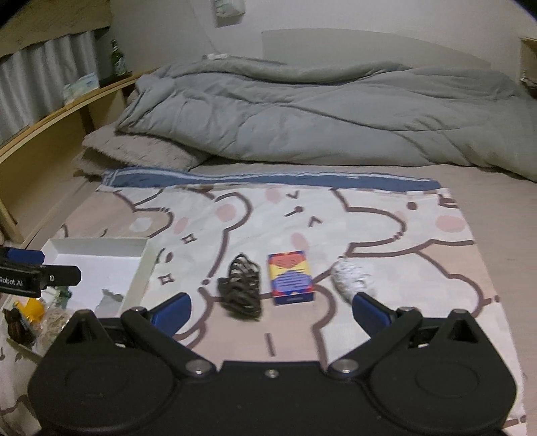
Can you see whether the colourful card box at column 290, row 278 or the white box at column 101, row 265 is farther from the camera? The white box.
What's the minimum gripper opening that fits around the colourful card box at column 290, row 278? 0.060 meters.
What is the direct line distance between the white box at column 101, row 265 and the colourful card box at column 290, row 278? 0.388 meters.
